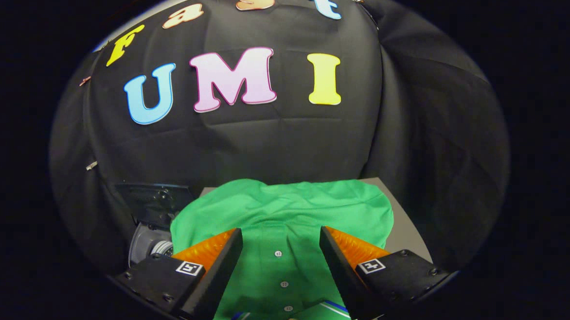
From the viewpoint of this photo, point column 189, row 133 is 628 mm away.
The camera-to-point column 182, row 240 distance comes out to 165 mm.
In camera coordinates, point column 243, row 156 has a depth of 738 mm.
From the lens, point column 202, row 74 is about 520 mm away.
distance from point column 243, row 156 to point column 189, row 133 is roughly 292 mm
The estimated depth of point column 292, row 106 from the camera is 673 mm.
